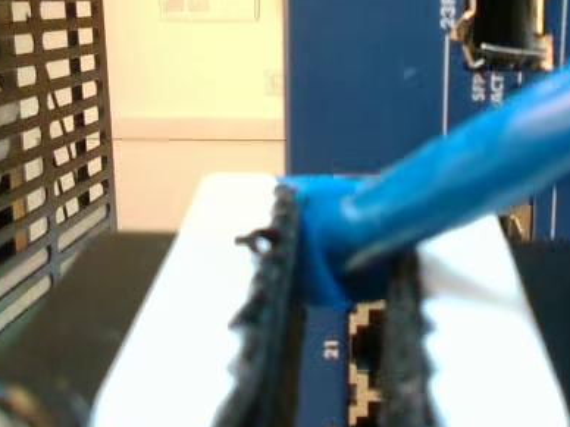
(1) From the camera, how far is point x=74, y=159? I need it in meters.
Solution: 0.498
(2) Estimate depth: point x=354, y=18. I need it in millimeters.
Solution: 123
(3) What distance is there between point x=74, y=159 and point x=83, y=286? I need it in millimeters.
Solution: 425
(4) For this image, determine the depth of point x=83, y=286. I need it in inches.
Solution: 3.4
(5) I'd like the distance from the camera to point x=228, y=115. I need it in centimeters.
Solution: 296.7
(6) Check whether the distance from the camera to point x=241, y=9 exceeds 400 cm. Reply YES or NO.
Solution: NO
